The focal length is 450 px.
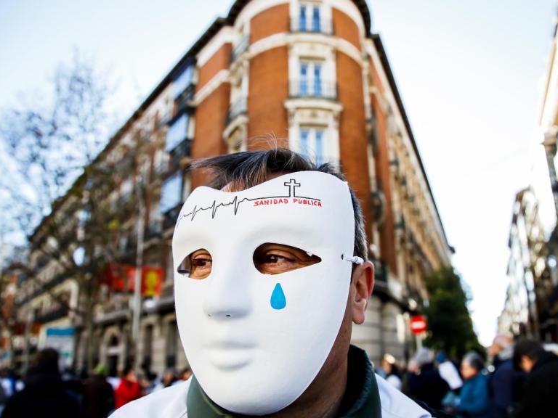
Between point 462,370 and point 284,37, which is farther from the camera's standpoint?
point 284,37

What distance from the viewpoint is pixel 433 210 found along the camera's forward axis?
4765cm

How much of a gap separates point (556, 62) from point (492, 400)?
25509 mm

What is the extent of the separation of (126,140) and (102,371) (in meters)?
11.0

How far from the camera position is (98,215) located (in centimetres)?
1461

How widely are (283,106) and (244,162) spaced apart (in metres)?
16.3

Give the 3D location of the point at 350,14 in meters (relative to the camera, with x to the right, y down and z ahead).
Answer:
(3.16, -8.60, 19.57)

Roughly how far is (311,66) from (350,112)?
2.54 m

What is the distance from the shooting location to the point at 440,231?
55.0 metres

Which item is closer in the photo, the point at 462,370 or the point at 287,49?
the point at 462,370

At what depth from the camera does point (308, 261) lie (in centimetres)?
155

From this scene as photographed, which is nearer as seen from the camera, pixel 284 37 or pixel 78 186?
pixel 78 186

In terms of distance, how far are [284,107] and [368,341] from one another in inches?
369

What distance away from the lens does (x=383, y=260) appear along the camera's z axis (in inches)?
744

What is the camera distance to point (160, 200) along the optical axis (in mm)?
23999

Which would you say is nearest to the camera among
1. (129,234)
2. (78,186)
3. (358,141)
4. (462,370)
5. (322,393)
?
(322,393)

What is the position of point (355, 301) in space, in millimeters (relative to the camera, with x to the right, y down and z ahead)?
(296, 357, 1712)

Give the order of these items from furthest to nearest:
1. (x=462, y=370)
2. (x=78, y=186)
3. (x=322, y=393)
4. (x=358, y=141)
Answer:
(x=358, y=141) → (x=78, y=186) → (x=462, y=370) → (x=322, y=393)

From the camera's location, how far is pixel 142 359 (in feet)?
75.5

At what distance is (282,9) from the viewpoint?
1898 cm

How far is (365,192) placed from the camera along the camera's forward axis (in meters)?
17.4

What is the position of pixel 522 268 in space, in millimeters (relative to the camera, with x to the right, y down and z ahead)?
(29877, 7260, 52903)

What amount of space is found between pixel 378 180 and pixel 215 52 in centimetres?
1059
